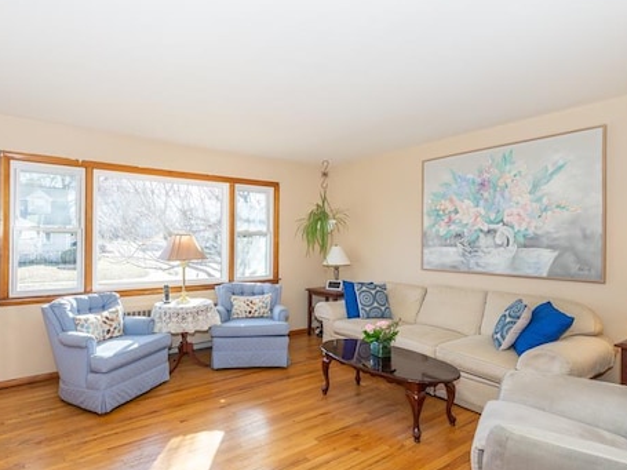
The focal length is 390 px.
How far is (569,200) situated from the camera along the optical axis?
360cm

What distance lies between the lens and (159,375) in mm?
3378

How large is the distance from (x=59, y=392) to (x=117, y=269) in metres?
1.40

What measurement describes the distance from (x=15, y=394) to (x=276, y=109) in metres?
3.38

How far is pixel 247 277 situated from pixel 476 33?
148 inches

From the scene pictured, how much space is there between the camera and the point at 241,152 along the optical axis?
487 cm

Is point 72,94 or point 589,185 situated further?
point 589,185

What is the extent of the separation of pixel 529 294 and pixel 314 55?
9.80 feet

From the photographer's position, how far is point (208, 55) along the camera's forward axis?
2.35 m

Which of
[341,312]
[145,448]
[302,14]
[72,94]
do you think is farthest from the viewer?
[341,312]

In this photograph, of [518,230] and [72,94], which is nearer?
[72,94]

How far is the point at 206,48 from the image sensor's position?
7.46ft

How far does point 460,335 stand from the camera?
12.5 feet

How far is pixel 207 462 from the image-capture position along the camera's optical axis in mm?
2280

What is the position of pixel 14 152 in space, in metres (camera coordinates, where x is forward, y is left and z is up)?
(3.34, 2.78, 0.77)

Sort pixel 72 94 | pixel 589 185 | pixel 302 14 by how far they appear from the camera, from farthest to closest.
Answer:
pixel 589 185
pixel 72 94
pixel 302 14

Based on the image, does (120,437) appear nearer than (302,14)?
No

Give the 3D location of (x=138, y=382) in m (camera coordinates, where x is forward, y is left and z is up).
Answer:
(3.11, 1.49, -1.25)

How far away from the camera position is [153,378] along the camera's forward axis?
3.30 metres

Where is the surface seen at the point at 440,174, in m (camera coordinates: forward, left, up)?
(4.51, -1.38, 0.67)

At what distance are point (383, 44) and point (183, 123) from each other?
211cm

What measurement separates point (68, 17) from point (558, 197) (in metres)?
3.90

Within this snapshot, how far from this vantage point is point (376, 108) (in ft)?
11.2
